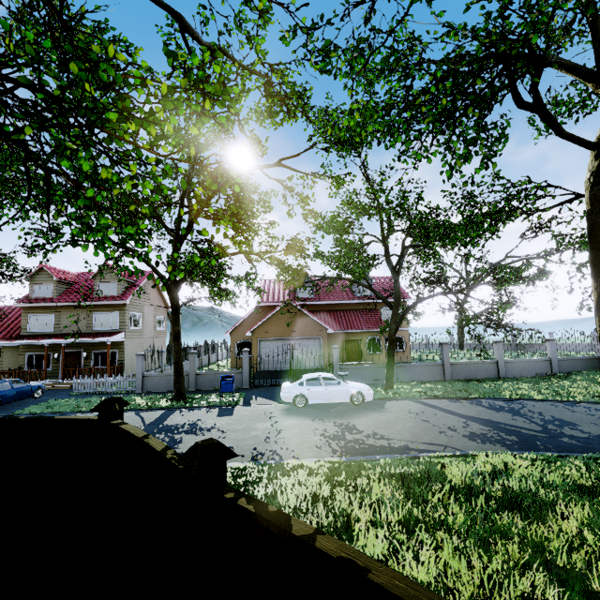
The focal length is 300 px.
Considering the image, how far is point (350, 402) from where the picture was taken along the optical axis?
1505 cm

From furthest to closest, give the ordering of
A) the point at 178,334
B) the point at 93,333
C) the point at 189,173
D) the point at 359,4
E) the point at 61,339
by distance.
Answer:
1. the point at 93,333
2. the point at 61,339
3. the point at 178,334
4. the point at 189,173
5. the point at 359,4

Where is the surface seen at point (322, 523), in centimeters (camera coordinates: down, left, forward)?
(382, -39, 512)

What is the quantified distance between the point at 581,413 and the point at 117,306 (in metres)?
28.6

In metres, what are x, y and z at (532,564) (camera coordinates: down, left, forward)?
(3.68, -3.22, 4.17)

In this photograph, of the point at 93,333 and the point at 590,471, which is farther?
the point at 93,333

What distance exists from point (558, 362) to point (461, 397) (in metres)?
10.7

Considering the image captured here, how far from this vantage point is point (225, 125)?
1135 centimetres

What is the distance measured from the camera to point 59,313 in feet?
77.9

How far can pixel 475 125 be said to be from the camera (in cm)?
549

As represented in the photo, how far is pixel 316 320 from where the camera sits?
24.0 metres

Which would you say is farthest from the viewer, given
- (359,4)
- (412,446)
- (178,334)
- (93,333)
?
(93,333)

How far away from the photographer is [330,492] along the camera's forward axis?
6.26 metres

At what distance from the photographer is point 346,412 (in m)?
13.2

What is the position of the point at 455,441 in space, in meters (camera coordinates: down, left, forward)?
(4.43, -4.88, 9.43)

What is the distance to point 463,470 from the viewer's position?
700cm

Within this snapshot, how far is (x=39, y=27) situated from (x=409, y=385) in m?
19.7

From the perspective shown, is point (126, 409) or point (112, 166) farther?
point (126, 409)

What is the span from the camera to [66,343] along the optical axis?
23.5 metres

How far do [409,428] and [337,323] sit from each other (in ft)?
59.0

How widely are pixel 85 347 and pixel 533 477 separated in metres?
27.7

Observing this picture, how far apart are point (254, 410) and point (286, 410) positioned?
153 centimetres

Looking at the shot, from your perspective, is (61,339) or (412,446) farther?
(61,339)
